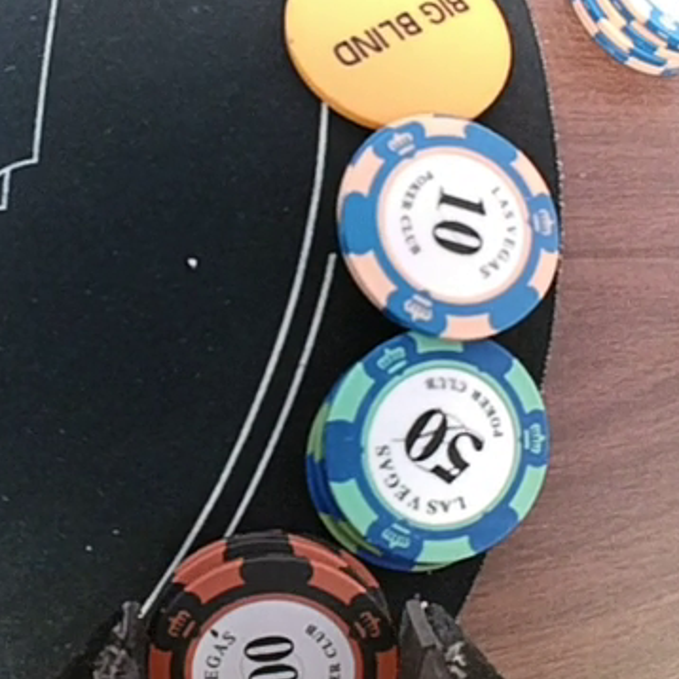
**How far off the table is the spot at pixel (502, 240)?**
16 millimetres

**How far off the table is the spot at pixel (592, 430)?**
0 millimetres

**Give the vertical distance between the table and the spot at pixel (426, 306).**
16 millimetres

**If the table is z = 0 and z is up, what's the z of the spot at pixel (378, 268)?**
16 millimetres

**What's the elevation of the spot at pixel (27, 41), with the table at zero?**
0 millimetres

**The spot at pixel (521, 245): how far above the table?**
16 millimetres

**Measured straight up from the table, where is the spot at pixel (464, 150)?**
16 millimetres

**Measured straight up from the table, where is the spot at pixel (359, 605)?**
19 millimetres

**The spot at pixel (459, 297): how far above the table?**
16 millimetres

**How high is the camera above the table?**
115 millimetres

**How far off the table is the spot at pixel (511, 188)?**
16 millimetres

